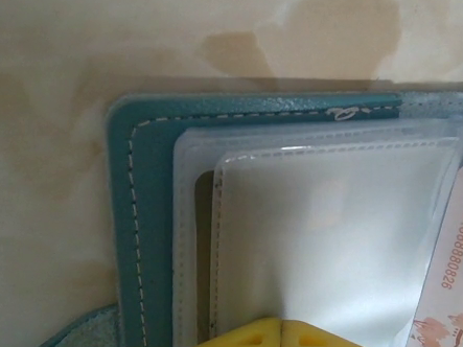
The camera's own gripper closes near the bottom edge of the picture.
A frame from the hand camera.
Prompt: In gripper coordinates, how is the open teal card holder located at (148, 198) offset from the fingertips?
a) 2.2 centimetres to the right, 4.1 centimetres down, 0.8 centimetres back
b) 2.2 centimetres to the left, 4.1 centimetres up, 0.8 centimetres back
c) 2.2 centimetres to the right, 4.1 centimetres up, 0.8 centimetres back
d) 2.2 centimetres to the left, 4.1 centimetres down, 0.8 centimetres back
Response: b

